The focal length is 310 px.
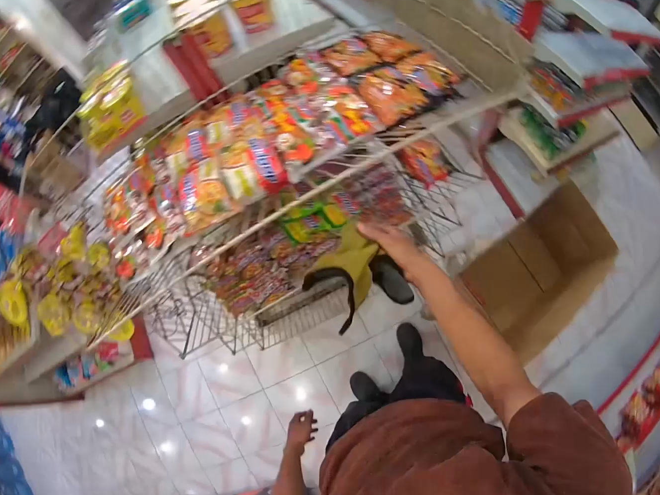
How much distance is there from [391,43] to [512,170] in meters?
1.389

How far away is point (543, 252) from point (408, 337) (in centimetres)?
74.5

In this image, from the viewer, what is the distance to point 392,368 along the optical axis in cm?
131.5

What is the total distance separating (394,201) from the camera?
1052 mm

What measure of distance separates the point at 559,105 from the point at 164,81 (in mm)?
1323

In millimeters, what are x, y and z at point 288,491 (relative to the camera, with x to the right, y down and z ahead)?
(-76, 440, 423)

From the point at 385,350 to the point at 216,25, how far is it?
4.503ft

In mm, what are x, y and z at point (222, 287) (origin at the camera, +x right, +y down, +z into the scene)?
(-385, 139, 1041)

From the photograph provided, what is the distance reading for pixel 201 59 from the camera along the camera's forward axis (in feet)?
1.657

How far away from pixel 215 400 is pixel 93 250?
1.114 meters

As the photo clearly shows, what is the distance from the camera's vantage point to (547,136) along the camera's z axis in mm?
1037

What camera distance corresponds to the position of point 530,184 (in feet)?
4.777

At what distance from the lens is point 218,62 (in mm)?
527

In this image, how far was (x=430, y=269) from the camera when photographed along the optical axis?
0.480 m

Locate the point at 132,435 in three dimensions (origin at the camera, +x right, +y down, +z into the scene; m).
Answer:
(-1.300, 1.194, 1.402)

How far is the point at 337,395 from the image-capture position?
1343mm

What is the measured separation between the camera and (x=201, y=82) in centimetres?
54.6

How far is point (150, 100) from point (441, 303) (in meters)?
0.710
